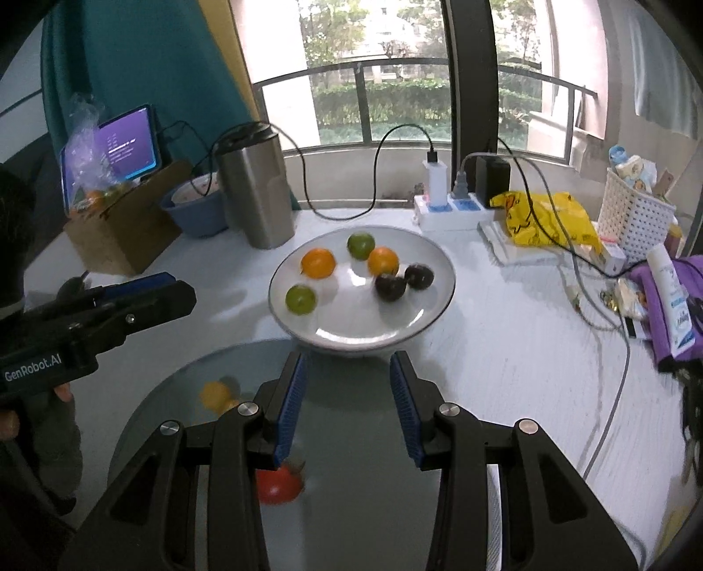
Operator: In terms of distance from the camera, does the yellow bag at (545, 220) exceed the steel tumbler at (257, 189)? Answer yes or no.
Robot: No.
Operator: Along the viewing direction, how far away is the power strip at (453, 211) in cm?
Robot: Approximately 33.1 centimetres.
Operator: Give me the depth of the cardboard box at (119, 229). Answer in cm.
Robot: Approximately 30.9 centimetres.
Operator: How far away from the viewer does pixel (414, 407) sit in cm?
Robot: Approximately 8.1 centimetres.
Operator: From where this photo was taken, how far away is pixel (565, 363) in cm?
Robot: Approximately 16.9 centimetres.
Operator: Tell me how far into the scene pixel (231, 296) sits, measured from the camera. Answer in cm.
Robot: Approximately 29.7 centimetres.
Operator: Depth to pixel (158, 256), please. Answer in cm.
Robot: Approximately 40.6 centimetres.
